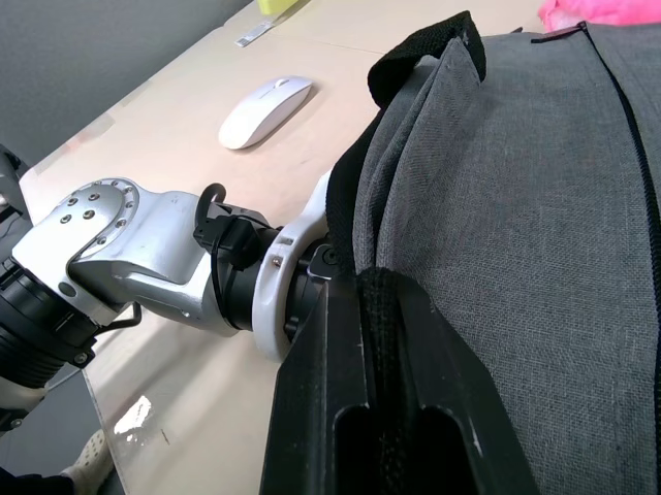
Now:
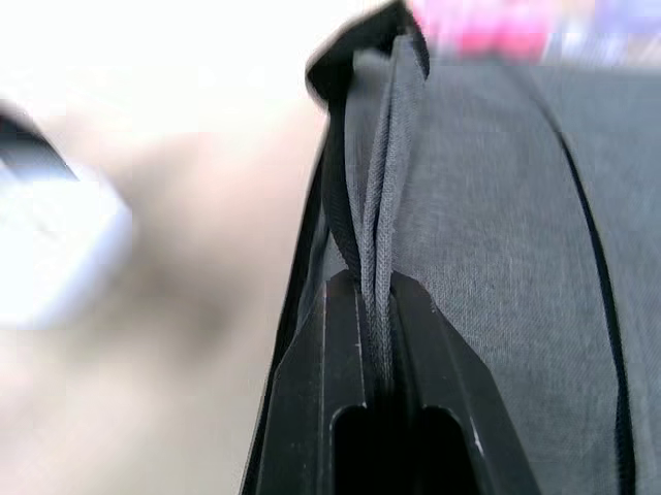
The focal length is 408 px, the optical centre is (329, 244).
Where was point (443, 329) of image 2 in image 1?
on the gripper
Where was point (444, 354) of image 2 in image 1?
on the gripper
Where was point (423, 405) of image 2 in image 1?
on the gripper
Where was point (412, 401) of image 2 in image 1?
on the gripper
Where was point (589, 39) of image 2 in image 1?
out of view
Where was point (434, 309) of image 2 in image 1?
on the gripper
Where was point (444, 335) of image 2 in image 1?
on the gripper
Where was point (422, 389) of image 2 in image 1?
on the gripper
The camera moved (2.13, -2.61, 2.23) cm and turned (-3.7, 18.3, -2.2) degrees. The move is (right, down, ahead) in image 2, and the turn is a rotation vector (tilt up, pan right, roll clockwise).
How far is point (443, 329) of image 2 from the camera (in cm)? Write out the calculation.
Same point in image 1: it moves with the camera, so can't triangulate
Depth ~ 7.0 cm
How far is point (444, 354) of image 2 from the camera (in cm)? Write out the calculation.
Same point in image 1: it moves with the camera, so can't triangulate
Depth ~ 6.5 cm
